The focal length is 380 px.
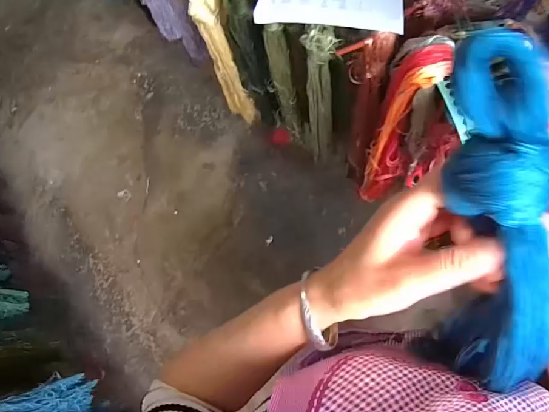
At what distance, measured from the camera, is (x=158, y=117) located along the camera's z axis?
1603mm

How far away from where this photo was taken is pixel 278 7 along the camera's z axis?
0.488m

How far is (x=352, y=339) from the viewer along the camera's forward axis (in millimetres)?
491

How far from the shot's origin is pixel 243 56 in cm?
75.9

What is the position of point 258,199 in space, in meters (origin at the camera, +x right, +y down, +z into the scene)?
(-0.063, -0.025, 1.445)

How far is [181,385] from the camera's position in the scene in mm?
314

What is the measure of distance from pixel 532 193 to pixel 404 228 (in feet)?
0.272

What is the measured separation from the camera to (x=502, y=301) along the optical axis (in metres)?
0.185

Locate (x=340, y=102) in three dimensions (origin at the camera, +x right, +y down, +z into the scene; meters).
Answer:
(0.130, -0.214, 0.748)

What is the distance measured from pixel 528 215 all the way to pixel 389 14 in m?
0.410

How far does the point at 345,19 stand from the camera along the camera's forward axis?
46.9 cm

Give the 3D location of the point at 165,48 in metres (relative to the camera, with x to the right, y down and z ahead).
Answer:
(-0.587, -0.801, 1.764)

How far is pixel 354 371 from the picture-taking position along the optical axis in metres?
0.239

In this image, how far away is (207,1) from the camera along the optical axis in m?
0.657

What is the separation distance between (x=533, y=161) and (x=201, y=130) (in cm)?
150.0
